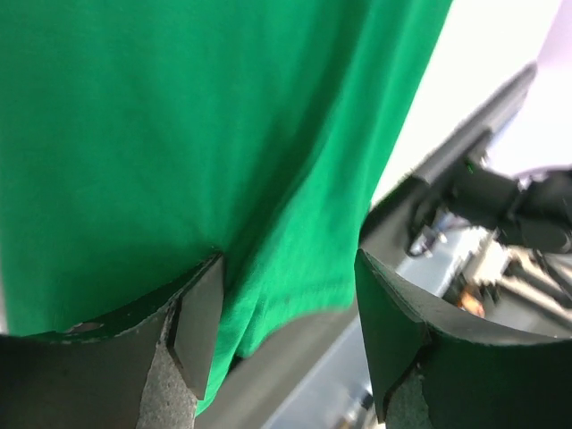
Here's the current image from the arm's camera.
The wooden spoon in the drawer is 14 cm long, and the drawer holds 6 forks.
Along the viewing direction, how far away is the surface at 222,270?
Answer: approximately 13.8cm
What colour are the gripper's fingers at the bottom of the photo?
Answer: The gripper's fingers are black.
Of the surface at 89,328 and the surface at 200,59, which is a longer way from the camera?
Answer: the surface at 200,59
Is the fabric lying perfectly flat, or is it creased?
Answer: Creased
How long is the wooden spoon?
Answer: 14 cm
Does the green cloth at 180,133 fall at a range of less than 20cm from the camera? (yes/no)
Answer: yes
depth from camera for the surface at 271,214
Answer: approximately 16.0cm
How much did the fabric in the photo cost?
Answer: Can't tell from the photo
